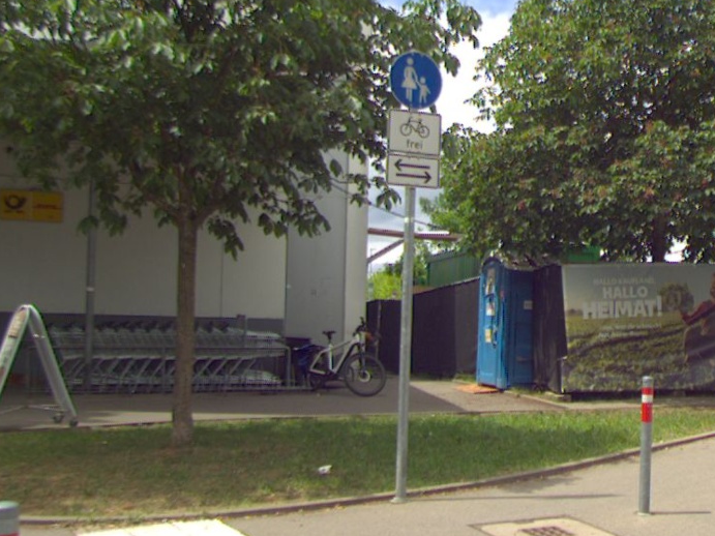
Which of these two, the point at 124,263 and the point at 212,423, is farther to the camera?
the point at 124,263

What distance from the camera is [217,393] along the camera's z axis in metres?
16.6

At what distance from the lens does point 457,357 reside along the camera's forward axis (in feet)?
66.5

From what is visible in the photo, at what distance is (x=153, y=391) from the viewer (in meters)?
16.9

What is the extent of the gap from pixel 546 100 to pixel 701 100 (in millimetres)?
2362

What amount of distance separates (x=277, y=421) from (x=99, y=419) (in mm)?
2422

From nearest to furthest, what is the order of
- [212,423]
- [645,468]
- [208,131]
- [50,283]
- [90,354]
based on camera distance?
1. [645,468]
2. [208,131]
3. [212,423]
4. [90,354]
5. [50,283]

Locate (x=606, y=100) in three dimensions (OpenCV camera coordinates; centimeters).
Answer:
(451, -292, 1824)

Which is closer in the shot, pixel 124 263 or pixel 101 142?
pixel 101 142

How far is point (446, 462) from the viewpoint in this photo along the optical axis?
881 centimetres

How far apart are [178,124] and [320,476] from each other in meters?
3.08

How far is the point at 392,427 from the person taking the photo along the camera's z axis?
1152 centimetres

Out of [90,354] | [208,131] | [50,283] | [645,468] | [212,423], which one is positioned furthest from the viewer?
[50,283]

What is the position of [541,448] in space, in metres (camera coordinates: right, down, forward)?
(1.71, 1.61, 9.33)

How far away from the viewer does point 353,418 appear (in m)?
12.7

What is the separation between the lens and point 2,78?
8.30 metres

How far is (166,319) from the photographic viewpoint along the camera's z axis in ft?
65.9

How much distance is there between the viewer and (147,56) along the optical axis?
7.89 m

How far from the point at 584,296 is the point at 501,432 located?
15.5ft

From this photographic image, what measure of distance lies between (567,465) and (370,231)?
12.7 meters

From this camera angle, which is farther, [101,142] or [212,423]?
[212,423]

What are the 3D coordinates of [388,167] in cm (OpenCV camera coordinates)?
(24, -71, 761)

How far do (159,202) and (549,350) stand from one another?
6.63 m
